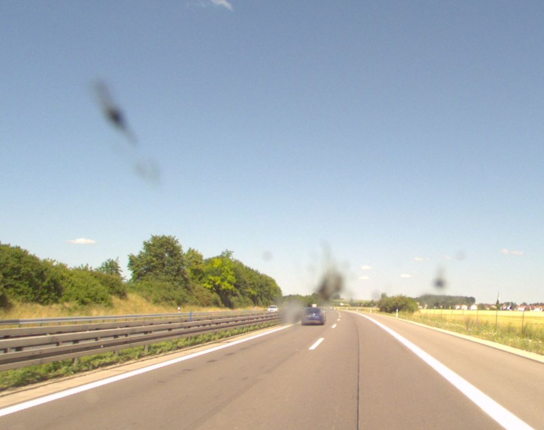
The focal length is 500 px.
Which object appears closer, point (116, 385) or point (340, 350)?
point (116, 385)

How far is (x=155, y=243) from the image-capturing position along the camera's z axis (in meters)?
80.7

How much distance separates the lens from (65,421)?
23.1 feet

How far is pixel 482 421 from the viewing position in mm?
5722

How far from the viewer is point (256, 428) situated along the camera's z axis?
19.9 ft

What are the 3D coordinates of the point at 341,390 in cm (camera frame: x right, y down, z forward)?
(125, 303, 845)

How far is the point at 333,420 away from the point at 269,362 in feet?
24.2

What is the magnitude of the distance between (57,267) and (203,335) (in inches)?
1354

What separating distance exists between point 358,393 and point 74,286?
47.6 meters

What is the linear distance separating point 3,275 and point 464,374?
135 ft

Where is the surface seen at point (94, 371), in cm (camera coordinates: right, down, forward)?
(-421, 379, 1267)

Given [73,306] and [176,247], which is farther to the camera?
[176,247]

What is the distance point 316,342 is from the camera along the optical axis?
20292 millimetres

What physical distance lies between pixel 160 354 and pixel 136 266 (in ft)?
210

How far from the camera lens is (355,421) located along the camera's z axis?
19.8 ft

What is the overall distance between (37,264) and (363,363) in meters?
39.3

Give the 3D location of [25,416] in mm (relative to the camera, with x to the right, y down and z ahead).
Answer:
(-3488, 2905, 7575)

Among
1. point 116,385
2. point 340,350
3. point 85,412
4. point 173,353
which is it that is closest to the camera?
point 85,412

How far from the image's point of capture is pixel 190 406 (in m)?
7.65

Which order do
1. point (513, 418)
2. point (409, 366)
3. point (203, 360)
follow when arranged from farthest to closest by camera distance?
point (203, 360)
point (409, 366)
point (513, 418)

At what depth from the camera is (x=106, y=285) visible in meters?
60.6

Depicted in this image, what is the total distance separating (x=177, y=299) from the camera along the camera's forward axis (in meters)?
74.9
